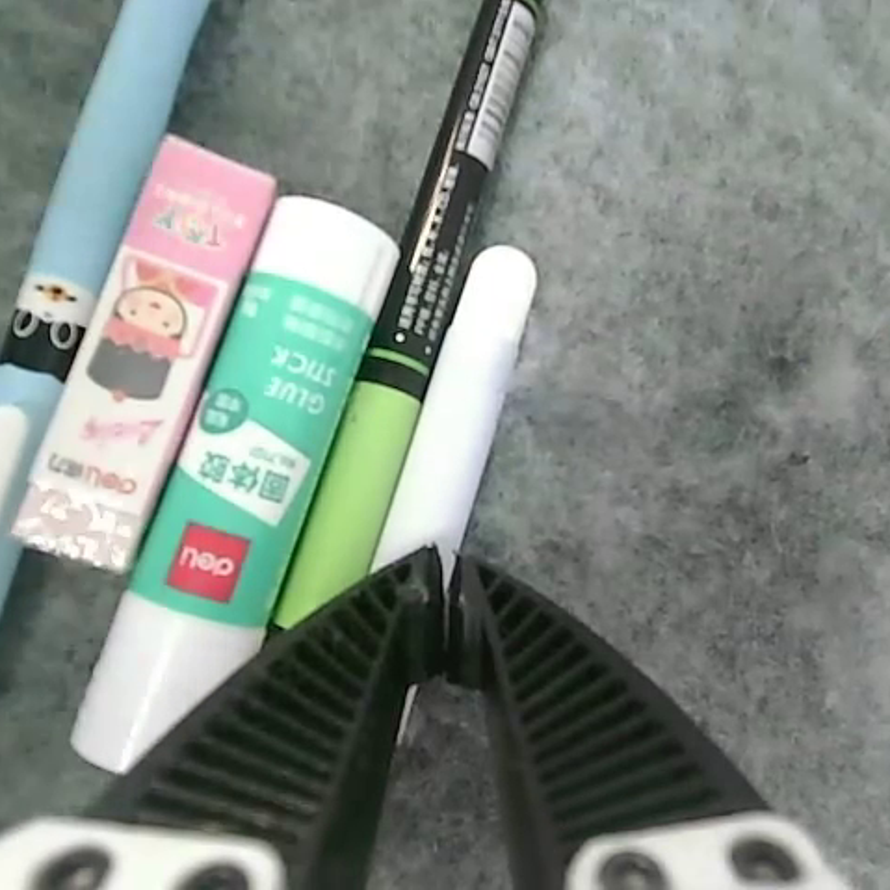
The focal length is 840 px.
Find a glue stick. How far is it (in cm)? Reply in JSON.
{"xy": [242, 465], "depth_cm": 11.6}
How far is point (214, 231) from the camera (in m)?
0.12
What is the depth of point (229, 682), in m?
0.10
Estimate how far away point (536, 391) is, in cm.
14.6
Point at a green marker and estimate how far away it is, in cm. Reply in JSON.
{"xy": [437, 240], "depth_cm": 13.5}
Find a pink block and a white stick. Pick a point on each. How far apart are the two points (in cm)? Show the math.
Pink block: at (134, 352), depth ≈ 11.7 cm
White stick: at (456, 407), depth ≈ 13.4 cm
Difference across the image ≈ 4.4 cm
Depth difference = 13.4 - 11.7 = 1.7 cm
Distance = √(difference across the image² + depth difference²) = √(4.4² + 1.7²) = 4.7 cm
